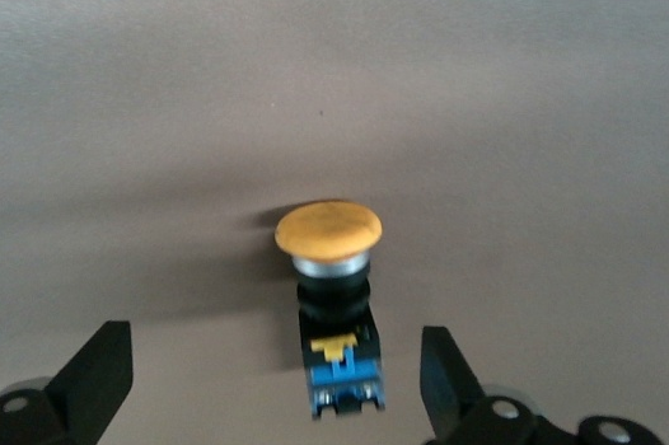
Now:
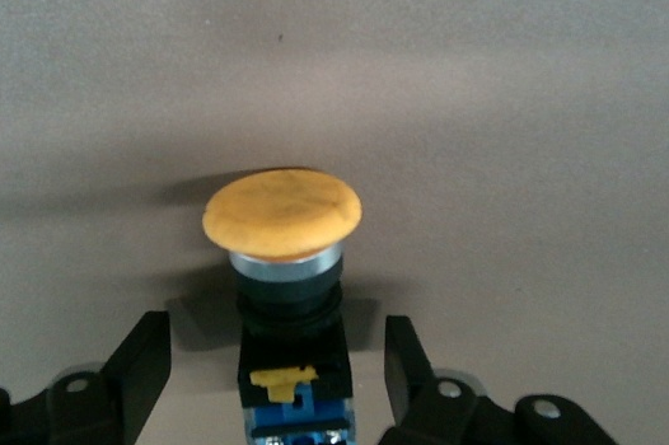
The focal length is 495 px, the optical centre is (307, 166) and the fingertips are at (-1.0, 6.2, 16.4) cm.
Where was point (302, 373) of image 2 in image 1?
[347, 337]
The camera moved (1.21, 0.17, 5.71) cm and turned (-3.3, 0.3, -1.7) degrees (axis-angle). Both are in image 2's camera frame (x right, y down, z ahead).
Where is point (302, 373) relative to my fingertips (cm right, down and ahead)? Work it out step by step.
Same point in image 1: (347, 337)
Lens distortion: small
With the camera's turn undone = (347, 337) rotated by (3.3, -0.3, 1.7) degrees = (339, 307)
Shift in y = 307 - 373 = -66 px
Pixels from centre = 307 - 166 = 141 px
Depth = (focal length * move down - pixels from centre * move ahead) / shift = (495 * 0.17 - 141 * 5.71) / (-66) = (84.15 - 805.11) / (-66) = -720.96 / (-66) = 10.9 cm
Right of the camera = (x - centre x) * depth / focal length = (302 - 307) * 10.9 / 495 = -0.1 cm
Down from the camera = (y - centre y) * depth / focal length = (373 - 166) * 10.9 / 495 = 4.6 cm
Offset = (right, down, depth) - fingertips = (-0.1, 4.6, 10.9) - (-1.0, 6.2, 16.4) = (0.9, -1.6, -5.5) cm
Between the fingers? no
